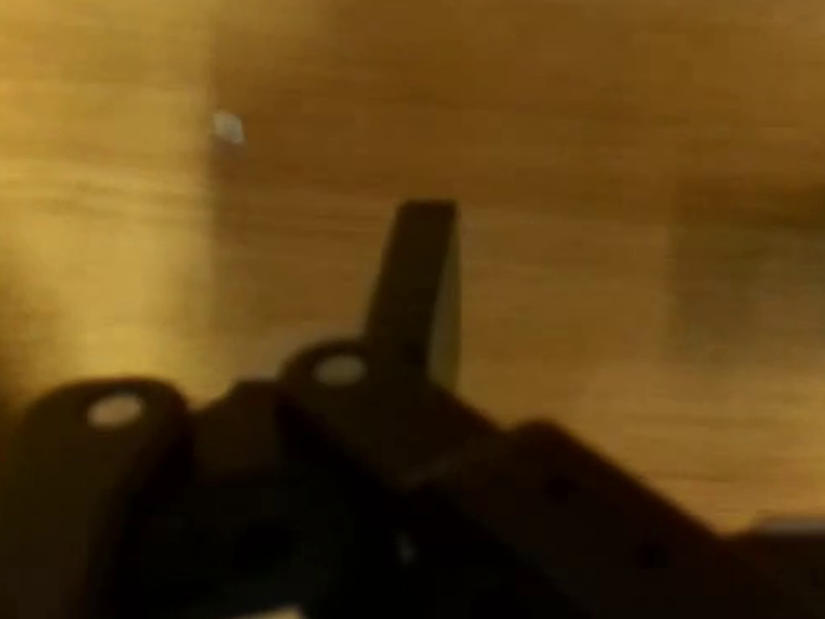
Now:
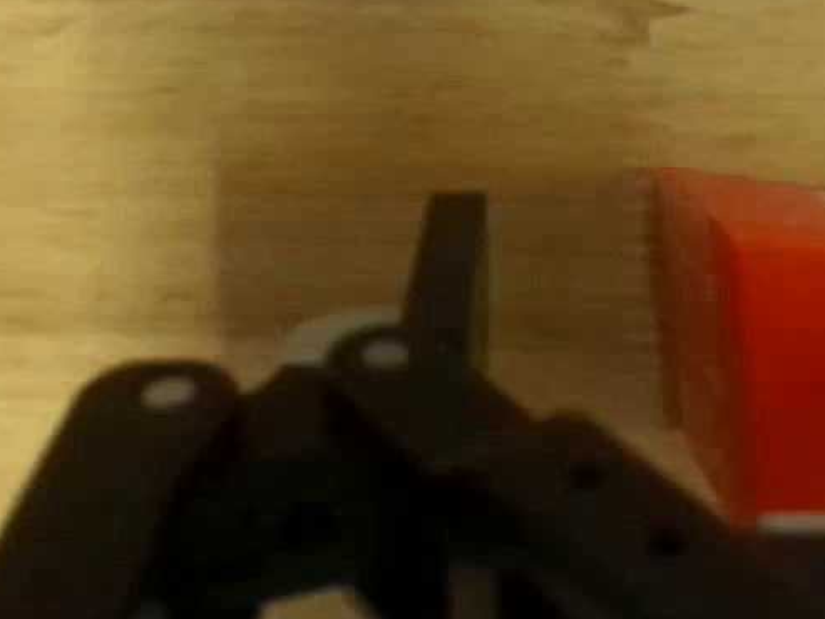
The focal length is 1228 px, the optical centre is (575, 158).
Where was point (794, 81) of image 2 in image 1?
out of view
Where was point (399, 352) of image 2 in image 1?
on the gripper
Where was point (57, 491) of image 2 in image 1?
on the gripper
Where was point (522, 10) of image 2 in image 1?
out of view
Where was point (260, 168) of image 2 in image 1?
out of view
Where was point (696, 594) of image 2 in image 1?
on the gripper
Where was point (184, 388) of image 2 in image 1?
on the gripper
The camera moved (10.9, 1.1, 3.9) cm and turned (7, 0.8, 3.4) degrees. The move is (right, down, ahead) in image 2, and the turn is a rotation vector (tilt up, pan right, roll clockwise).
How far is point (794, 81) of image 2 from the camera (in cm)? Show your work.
Match in image 1: out of view, so can't triangulate
Depth by eye ≈ 17.2 cm
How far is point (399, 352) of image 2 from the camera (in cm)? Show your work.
Match in image 1: it moves with the camera, so can't triangulate
Depth by eye ≈ 11.7 cm
